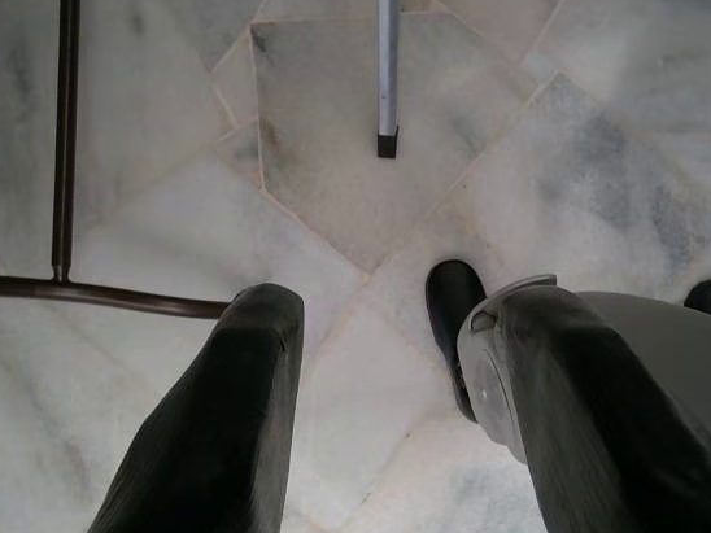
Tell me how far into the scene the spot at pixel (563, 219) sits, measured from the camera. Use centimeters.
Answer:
61.8 cm
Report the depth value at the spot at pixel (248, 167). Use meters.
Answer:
0.653 m
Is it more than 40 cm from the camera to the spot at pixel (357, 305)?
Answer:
yes
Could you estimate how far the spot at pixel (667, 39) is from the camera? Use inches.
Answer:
23.9 in
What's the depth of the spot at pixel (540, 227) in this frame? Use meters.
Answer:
0.620 m
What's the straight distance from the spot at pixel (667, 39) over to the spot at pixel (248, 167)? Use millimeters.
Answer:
516 mm
